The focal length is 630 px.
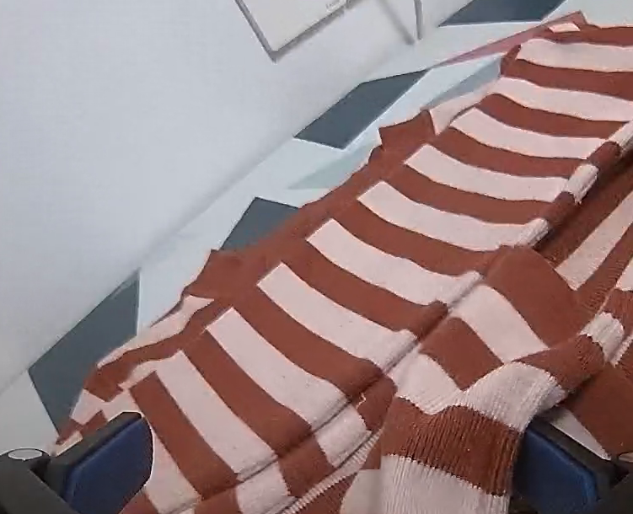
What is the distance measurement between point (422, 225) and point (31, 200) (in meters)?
0.273

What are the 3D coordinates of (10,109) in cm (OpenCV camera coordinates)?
(-20.7, -10.0, 38.2)

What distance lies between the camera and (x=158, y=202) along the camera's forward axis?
457 millimetres

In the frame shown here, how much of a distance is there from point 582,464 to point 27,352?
0.409m

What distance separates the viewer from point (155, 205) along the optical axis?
45.6cm

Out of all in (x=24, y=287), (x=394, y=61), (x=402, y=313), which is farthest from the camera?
(x=394, y=61)

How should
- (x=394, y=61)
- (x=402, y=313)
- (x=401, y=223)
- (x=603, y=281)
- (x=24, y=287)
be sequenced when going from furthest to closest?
(x=394, y=61) → (x=24, y=287) → (x=401, y=223) → (x=402, y=313) → (x=603, y=281)

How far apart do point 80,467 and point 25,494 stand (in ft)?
0.098

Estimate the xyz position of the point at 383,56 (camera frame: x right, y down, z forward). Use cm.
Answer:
(5.8, -17.3, 52.4)

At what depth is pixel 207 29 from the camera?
44.3cm

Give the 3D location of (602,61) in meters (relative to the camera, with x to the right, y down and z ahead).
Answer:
(0.157, -0.109, 0.310)

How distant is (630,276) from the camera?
0.203 meters

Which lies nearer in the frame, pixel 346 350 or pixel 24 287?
pixel 346 350

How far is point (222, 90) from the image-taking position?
461 millimetres

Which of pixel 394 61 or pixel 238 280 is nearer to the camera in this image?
pixel 238 280

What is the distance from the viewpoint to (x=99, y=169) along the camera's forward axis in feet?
1.401

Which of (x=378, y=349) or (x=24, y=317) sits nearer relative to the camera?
(x=378, y=349)

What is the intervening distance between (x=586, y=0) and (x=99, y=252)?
418 mm

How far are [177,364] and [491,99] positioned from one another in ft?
0.733

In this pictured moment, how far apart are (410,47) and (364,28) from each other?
43 mm

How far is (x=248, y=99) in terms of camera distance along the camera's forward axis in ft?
1.550

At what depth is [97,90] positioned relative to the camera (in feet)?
1.354

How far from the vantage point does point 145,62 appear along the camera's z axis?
0.426 metres
